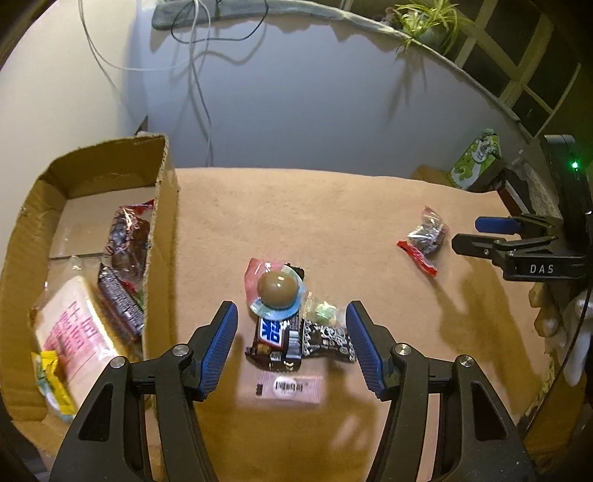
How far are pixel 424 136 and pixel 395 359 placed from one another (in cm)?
84.1

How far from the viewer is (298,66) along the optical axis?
434 millimetres

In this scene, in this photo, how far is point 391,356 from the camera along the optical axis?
0.235ft

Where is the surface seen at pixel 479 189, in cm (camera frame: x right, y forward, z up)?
(81.1, 72.0, 24.4)

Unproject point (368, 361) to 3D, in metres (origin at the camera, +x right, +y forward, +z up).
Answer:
(0.030, 0.078, -0.046)

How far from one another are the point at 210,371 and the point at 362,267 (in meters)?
0.164

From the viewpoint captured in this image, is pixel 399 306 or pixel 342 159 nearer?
pixel 399 306

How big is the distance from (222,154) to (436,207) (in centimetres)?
61.9

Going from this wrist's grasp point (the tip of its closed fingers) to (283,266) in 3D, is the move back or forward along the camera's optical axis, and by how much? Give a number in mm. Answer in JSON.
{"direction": "forward", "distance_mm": 30}

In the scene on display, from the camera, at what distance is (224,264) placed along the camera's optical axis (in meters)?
0.179

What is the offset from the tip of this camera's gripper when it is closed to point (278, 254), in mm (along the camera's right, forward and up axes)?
(-11, 62, 27)

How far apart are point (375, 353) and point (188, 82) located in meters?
0.640

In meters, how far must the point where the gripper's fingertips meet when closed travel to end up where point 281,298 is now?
0.016

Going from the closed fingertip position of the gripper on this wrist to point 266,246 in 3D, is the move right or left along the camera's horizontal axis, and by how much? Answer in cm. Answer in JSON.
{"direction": "left", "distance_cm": 2.2}

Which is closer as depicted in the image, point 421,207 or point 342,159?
point 421,207

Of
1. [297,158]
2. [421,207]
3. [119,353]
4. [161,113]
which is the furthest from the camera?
[297,158]

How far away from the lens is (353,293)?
18.9 cm

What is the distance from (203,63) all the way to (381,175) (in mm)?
728

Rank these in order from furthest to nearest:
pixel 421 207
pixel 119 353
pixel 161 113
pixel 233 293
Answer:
pixel 161 113
pixel 421 207
pixel 233 293
pixel 119 353

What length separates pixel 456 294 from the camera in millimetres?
209

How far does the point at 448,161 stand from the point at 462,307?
835mm

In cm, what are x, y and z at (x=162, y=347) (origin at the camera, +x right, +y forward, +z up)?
(-7.9, 11.3, -6.3)

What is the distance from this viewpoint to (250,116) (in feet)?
1.813

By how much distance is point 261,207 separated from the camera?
21.3 centimetres

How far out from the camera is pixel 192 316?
0.154m

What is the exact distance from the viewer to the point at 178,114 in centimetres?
50.0

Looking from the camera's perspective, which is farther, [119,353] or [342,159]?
[342,159]
